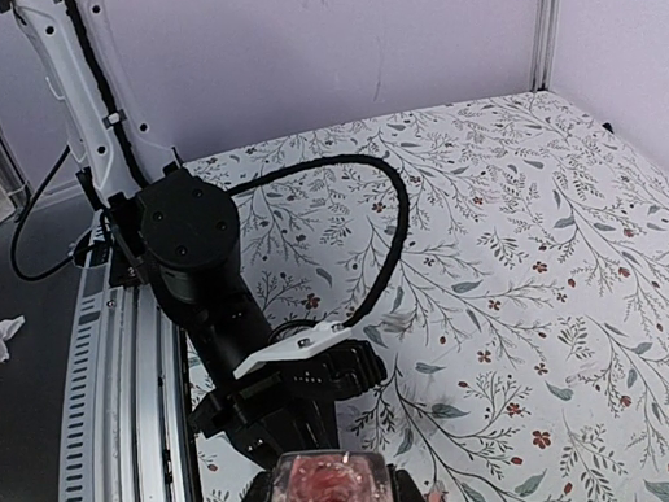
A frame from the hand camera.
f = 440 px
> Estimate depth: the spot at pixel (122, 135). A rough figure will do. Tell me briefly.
11 in.
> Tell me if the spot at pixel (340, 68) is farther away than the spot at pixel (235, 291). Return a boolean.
true
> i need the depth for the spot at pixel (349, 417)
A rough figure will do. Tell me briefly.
Looks like 14 in.
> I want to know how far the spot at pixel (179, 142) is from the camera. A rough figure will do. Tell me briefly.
The depth is 28 in.
